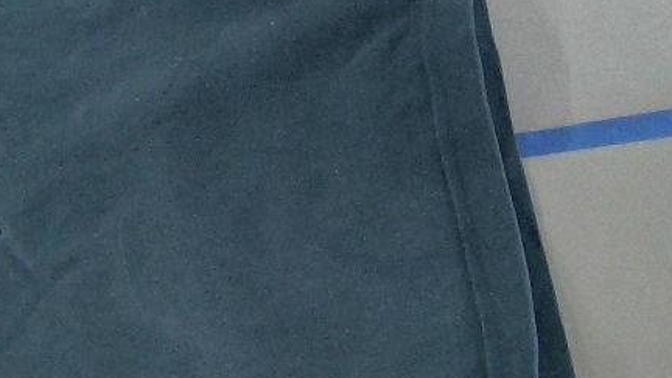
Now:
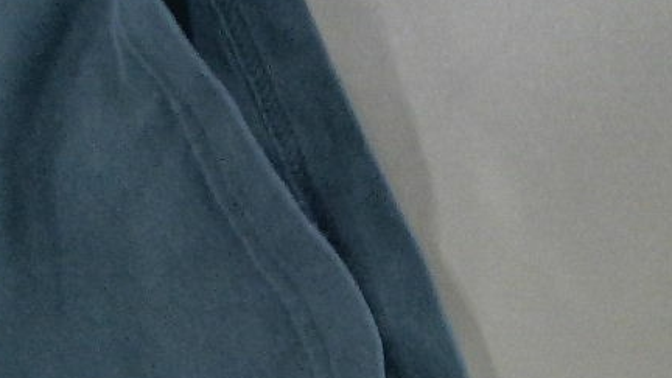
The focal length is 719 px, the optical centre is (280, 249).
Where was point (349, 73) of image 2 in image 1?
out of view
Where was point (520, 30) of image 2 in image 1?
out of view
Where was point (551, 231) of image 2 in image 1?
out of view
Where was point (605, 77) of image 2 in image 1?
out of view
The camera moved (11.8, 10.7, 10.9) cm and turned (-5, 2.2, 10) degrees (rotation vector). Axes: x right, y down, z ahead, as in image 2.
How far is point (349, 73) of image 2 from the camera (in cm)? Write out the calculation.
Same point in image 1: out of view, so can't triangulate
Depth ≈ 17.2 cm
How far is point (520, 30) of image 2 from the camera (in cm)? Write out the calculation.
Same point in image 1: out of view, so can't triangulate
Depth ≈ 15.6 cm
